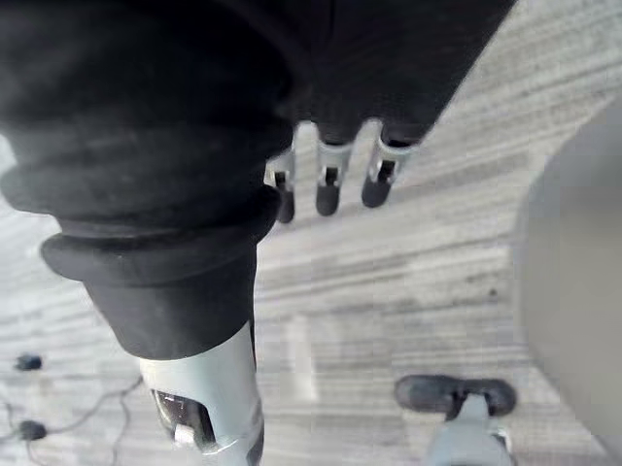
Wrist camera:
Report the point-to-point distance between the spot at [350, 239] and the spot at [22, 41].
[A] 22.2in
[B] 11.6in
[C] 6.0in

A

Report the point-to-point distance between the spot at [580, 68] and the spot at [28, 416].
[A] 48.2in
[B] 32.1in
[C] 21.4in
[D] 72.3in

D

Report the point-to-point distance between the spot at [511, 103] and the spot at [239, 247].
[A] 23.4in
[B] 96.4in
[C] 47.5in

A

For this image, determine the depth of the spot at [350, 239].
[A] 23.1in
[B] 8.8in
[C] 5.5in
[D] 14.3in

A

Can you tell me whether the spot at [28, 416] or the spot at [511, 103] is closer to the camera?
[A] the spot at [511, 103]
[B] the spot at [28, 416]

A

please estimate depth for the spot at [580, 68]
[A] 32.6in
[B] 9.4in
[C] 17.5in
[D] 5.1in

C

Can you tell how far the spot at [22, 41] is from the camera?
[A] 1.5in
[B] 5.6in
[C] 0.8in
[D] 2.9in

A

